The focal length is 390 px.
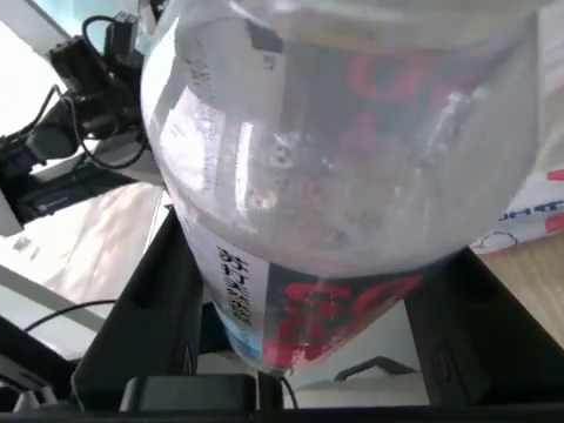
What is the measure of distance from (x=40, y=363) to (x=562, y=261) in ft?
1.559

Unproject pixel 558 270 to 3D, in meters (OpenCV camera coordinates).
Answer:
(0.250, 0.054, 0.359)

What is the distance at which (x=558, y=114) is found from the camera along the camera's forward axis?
1.405ft

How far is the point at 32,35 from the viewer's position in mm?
3097

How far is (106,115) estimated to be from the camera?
49.6 cm

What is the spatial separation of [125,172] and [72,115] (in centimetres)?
9.9

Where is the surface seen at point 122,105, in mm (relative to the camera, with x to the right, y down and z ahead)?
(-211, -142, 498)

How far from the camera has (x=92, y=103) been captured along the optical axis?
19.09 inches

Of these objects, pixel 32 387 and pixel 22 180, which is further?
pixel 22 180

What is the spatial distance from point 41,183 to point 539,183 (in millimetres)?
622

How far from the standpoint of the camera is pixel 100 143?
524mm

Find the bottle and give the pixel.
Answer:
(347,176)

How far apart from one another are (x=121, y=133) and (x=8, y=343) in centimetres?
31.0

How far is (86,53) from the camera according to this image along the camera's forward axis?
45.9 cm

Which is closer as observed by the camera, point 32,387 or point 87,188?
point 32,387

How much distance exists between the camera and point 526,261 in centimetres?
37.9

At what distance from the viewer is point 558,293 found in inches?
13.67
